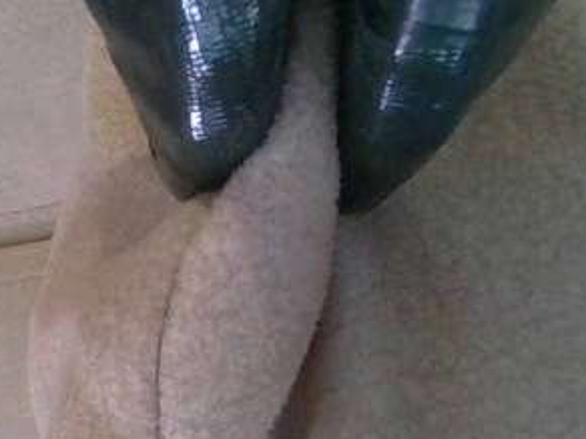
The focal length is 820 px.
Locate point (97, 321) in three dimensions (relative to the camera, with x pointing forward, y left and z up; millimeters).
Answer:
(82, 20, -11)

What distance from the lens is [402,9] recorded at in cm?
6.4

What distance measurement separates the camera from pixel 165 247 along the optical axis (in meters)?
0.079

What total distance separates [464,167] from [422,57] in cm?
3.2

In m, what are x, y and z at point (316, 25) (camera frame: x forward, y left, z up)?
(0.072, -0.002, 0.017)

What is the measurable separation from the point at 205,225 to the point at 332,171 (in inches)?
0.51

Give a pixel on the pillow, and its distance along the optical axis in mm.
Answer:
(470, 437), 94 mm

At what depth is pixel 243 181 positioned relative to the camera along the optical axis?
0.075 meters

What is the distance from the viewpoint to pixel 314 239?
0.078m

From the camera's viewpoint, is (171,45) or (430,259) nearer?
(171,45)

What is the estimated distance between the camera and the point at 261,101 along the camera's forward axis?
0.231 feet

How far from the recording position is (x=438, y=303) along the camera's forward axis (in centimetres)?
9.4

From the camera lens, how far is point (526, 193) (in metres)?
0.096

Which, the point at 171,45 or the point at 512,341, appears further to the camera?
the point at 512,341

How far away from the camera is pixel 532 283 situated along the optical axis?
96mm
